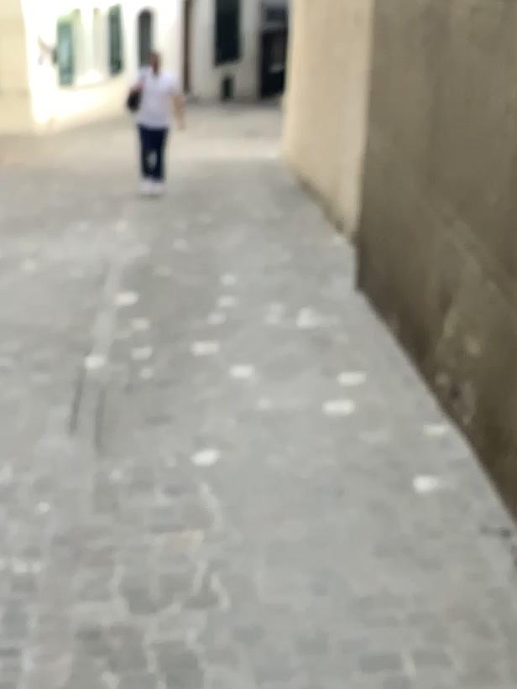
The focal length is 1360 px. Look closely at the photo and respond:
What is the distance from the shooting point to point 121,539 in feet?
13.1

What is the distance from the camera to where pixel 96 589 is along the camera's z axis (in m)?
3.61

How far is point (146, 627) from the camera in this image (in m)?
3.38

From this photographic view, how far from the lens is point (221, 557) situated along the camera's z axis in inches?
150

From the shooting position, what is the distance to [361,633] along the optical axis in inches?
130
